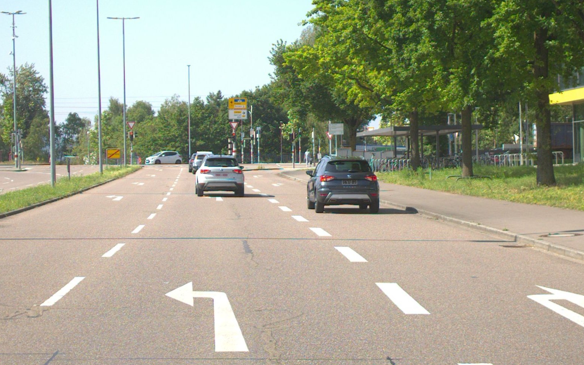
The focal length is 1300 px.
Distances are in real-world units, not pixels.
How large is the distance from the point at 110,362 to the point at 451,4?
33.3 m

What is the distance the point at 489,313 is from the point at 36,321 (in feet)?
13.9

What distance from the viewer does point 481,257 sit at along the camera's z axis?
63.0ft

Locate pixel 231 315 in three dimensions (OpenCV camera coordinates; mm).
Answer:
(-555, 1212, 11975)

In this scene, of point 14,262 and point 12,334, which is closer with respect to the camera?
point 12,334

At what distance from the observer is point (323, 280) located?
602 inches

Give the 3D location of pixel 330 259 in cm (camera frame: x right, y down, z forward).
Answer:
(55, 108, 1836)

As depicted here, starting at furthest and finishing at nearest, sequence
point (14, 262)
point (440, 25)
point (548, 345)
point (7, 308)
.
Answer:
point (440, 25) > point (14, 262) > point (7, 308) > point (548, 345)

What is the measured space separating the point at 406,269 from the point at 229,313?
5263 millimetres

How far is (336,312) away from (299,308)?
53 centimetres

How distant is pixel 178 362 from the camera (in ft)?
30.6

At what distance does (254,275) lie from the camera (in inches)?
621

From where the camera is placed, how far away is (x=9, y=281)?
1501cm

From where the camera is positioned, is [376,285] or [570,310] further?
[376,285]

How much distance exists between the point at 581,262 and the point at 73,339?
32.8ft

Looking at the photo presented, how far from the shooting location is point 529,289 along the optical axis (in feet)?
48.4

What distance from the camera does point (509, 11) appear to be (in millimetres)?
39586

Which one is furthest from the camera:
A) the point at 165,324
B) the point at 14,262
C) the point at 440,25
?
the point at 440,25

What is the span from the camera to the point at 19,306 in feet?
41.6

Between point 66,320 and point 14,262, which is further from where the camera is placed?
point 14,262

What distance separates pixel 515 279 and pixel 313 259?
11.3 feet

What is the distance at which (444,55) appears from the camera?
46.5 m

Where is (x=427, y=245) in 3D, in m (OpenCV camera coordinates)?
(2.27, 1.03, 21.71)
